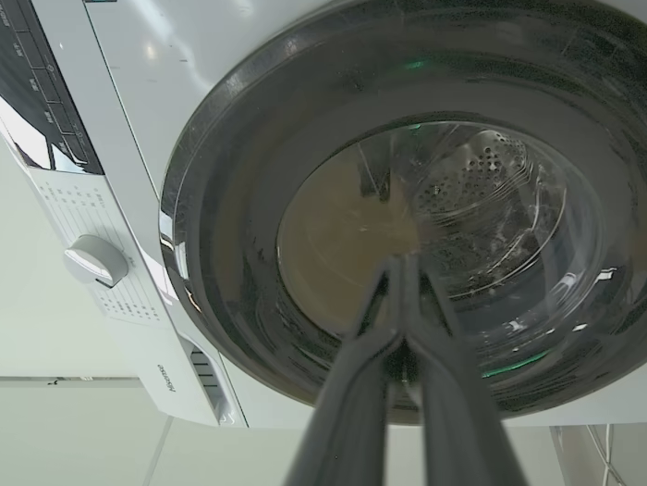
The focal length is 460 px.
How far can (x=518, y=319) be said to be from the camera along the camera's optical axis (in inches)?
19.50

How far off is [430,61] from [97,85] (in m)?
0.265

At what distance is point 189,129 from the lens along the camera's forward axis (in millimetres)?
338

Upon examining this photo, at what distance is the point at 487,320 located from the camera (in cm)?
51.3

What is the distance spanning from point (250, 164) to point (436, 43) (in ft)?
0.525

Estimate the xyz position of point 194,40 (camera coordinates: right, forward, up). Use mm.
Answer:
(-92, 349, 147)

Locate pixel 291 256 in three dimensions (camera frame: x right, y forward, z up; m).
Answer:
(-0.030, 0.453, -0.013)

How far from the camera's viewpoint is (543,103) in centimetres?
29.4

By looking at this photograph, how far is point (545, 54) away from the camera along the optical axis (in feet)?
0.881

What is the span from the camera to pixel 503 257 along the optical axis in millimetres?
472

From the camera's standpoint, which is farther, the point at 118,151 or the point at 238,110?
the point at 118,151

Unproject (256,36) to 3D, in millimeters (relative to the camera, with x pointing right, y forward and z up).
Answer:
(-47, 335, 146)

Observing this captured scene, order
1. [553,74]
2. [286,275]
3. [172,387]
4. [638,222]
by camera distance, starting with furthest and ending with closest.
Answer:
[172,387] → [286,275] → [638,222] → [553,74]

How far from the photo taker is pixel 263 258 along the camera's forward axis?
0.434 metres

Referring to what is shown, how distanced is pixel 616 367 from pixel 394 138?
341 mm

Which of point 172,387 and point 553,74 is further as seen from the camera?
point 172,387

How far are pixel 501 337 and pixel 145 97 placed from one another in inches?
16.88

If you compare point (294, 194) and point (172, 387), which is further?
point (172, 387)

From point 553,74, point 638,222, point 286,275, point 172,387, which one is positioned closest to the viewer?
point 553,74

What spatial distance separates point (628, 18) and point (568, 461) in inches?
58.12

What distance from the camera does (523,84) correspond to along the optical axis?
0.287 m

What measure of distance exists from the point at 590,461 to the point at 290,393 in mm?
1118

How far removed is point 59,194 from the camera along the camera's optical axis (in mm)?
465
